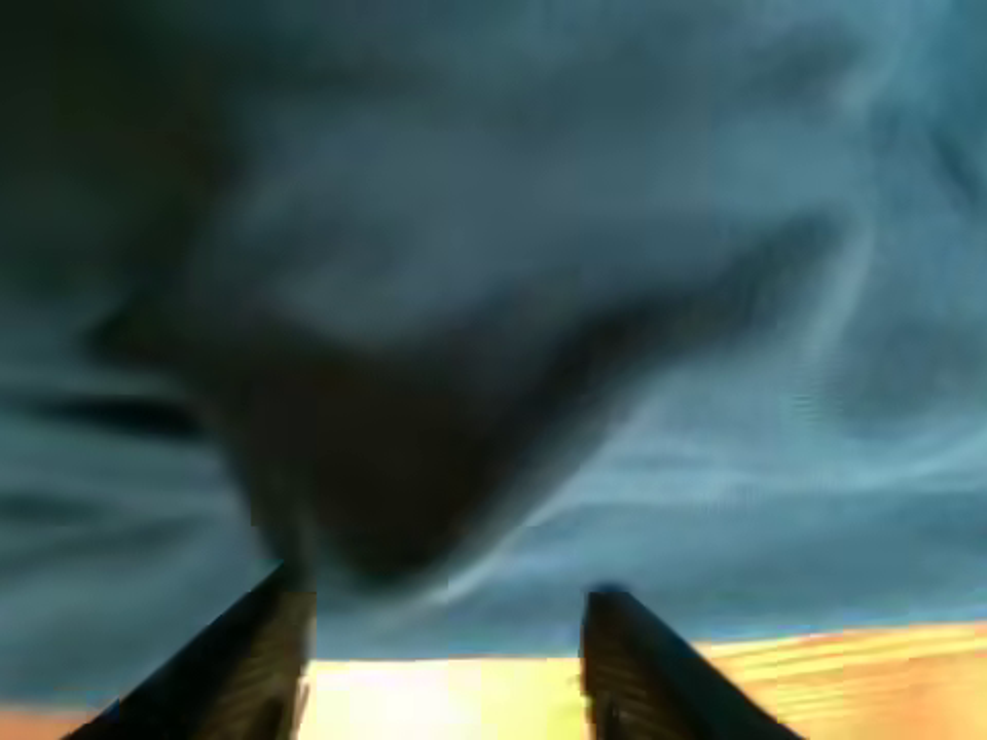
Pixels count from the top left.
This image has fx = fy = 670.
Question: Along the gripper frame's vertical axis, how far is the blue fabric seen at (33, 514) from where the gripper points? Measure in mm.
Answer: 24 down

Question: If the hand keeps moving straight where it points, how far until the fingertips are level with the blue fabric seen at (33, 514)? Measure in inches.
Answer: 2.0

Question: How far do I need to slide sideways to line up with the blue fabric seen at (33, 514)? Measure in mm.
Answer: 95 left

